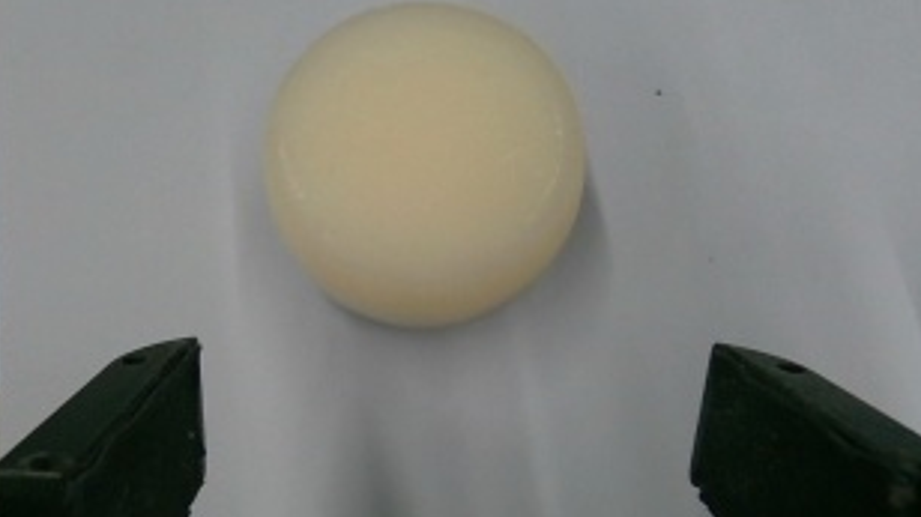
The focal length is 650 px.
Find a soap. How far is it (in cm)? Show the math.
Location: (423, 159)
Edge pixels: (267, 164), (581, 164)
Apparent size = 581 − 267 = 314 px
True size ≈ 6.0 cm
Distance from the camera = focal length × true size / apparent size = 650 × 6.0 / 314 = 12.4 cm
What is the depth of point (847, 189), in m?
0.158
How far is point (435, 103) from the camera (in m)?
0.123
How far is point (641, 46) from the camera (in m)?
0.169
